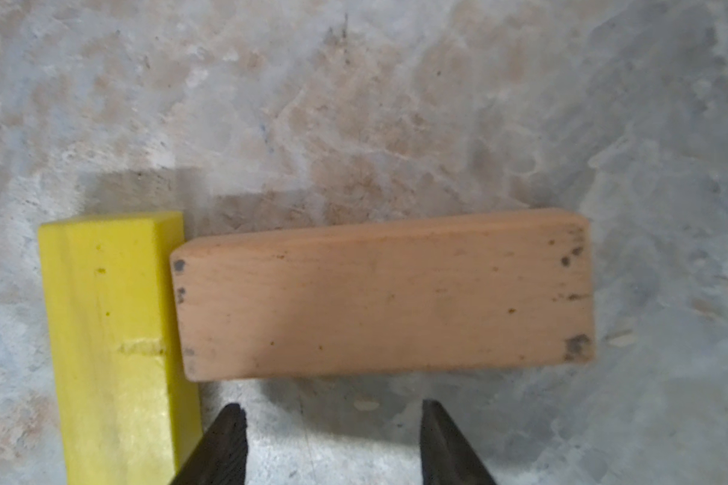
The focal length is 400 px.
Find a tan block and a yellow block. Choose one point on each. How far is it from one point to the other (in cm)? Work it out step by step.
Tan block: pixel (385, 298), depth ≈ 8.8 cm
Yellow block: pixel (117, 355), depth ≈ 9.6 cm
Difference across the image ≈ 6.4 cm
Depth difference = 9.6 - 8.8 = 0.8 cm
Total distance = √(difference across the image² + depth difference²) = √(6.4² + 0.8²) = 6.4 cm
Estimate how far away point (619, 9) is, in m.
0.092
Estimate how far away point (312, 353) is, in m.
0.091
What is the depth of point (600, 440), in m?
0.101
